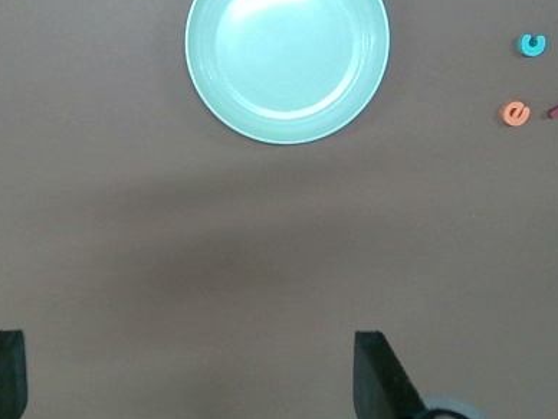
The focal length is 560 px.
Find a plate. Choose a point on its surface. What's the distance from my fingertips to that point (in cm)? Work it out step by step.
Where the fingertips would meet: pixel (191, 342), depth: about 16.4 cm
Plate: pixel (286, 25), depth: about 55.5 cm
Forward = object depth - fingertip depth = 55.5 - 16.4 = 39.1 cm
Right of the fingertips: about 7.1 cm
Down from the fingertips: about -16.8 cm
Straight-line distance = sqrt(forward^2 + right^2 + down^2) = sqrt(39.1^2 + 7.1^2 + (-16.8)^2) = 43.1 cm
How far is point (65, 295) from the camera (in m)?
0.599
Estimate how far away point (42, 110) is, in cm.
57.1
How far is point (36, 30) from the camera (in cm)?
55.9
